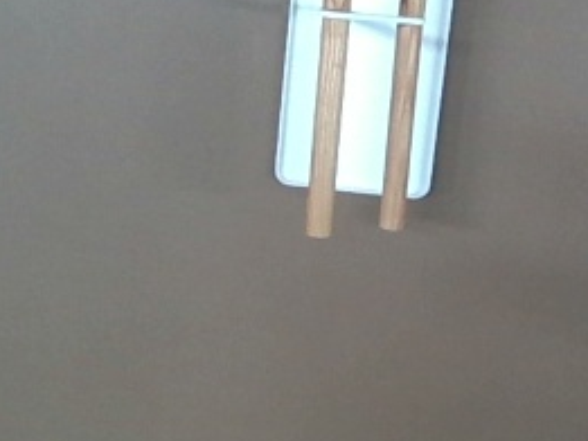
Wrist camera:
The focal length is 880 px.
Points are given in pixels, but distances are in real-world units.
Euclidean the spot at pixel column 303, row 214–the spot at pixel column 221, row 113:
0.088 m
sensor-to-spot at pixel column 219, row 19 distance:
0.585 m
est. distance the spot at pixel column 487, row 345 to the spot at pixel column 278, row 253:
0.163 m
